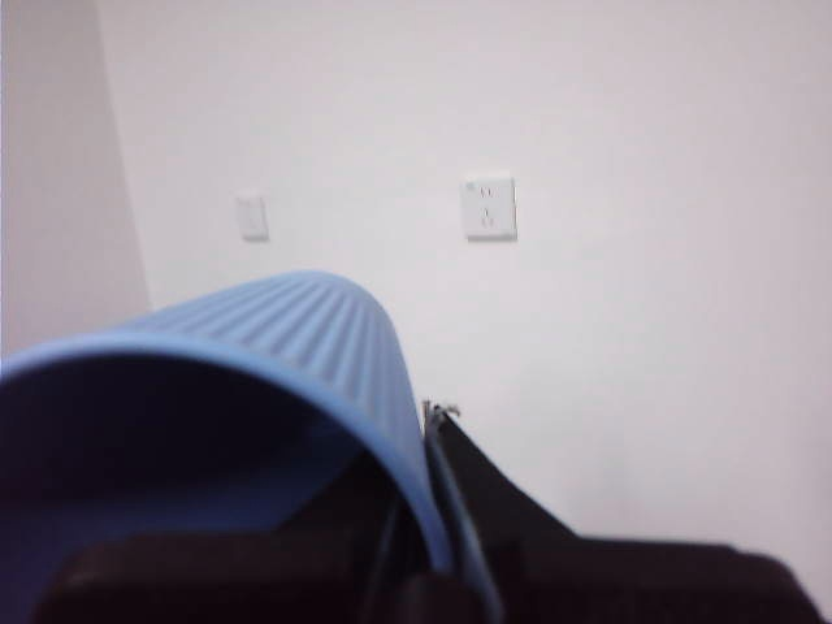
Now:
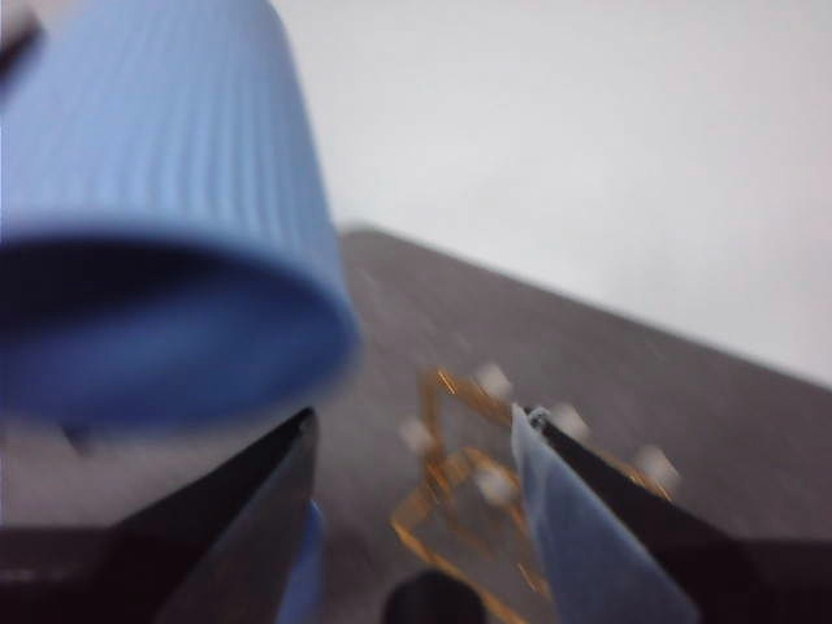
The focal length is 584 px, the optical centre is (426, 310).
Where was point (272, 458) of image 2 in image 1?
on the gripper
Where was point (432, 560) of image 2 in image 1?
out of view
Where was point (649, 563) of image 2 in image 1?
on the gripper
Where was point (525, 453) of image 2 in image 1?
on the gripper
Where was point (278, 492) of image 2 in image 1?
on the gripper
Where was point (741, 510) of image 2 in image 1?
out of view
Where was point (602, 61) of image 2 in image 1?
[562, 329]
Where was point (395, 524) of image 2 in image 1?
out of view
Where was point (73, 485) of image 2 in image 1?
out of view
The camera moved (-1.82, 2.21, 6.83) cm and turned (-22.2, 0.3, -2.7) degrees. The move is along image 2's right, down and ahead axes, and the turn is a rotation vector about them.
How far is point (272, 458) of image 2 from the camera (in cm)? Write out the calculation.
Match in image 1: it moves with the camera, so can't triangulate
Depth: about 10.3 cm
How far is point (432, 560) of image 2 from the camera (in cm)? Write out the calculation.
Match in image 1: out of view, so can't triangulate
Depth: about 54.5 cm
